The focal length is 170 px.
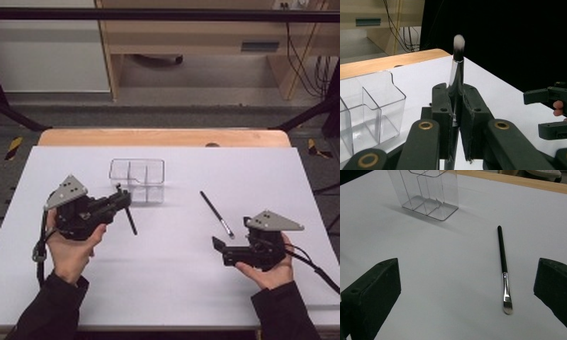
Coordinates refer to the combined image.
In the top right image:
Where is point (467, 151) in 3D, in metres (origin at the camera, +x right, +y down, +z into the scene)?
(0.007, 0.033, 0.085)

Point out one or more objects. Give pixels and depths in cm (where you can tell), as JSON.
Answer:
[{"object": "thin black makeup brush", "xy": [457, 58], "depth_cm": 8.4}, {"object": "clear plastic organizer", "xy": [349, 112]}]

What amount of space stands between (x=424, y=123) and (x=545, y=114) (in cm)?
49.6

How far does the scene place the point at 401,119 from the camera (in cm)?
27.7

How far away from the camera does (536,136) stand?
0.40m

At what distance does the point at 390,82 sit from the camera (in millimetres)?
275

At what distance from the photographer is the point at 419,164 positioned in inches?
1.99

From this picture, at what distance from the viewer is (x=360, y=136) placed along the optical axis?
0.23 meters

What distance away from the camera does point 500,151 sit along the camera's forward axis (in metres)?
0.06

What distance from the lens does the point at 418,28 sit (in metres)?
2.01

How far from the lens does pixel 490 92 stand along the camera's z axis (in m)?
0.51

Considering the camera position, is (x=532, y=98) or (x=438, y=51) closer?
(x=532, y=98)

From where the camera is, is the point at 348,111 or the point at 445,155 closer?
the point at 445,155

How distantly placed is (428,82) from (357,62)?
0.719 feet

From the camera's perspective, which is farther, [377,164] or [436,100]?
[436,100]

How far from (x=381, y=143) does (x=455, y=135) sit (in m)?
0.23

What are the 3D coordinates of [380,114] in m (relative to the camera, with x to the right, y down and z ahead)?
(-0.099, 0.041, 0.226)

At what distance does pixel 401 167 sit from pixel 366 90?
247 millimetres
